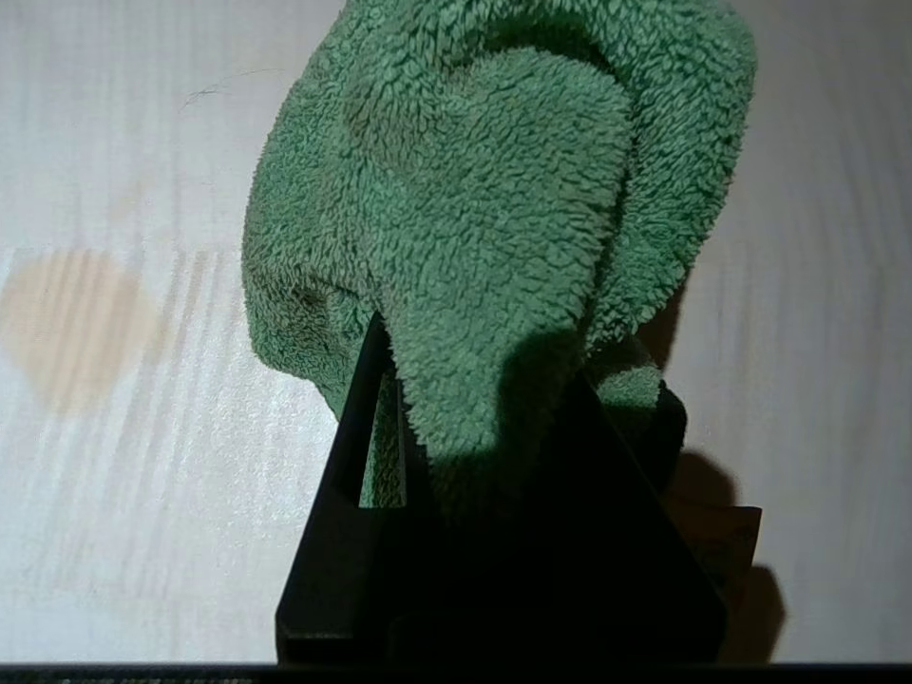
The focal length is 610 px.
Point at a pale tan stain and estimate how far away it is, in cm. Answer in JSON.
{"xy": [72, 324], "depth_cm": 24.6}
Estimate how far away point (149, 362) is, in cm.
23.9
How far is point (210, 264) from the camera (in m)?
0.244
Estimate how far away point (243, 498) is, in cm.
22.5
